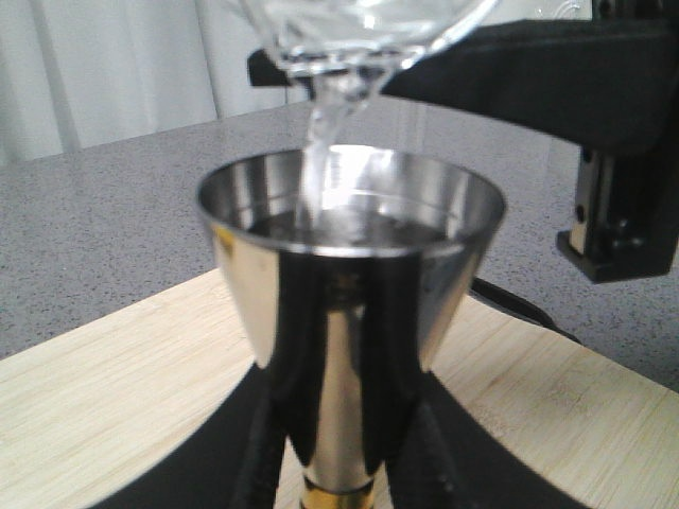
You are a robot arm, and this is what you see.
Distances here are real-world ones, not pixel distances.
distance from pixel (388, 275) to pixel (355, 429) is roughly 0.033 m
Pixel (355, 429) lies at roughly 0.084 m from the camera.
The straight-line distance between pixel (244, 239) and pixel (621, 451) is 0.227 m.
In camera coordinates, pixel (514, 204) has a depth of 0.477 m.
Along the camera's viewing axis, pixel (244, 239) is 0.065 m out.
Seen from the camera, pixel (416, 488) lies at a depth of 0.083 m.
